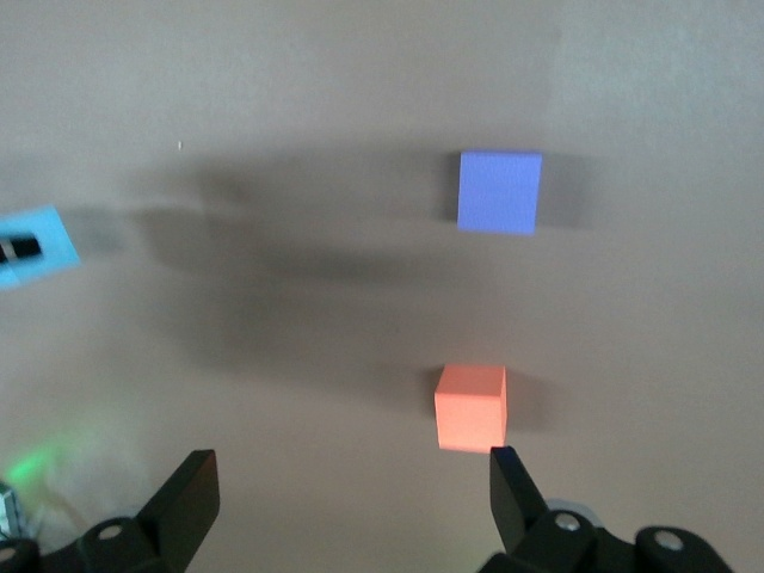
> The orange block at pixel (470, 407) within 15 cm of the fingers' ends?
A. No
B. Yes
A. No
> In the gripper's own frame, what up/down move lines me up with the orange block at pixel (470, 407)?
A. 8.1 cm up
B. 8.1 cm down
B. 8.1 cm down
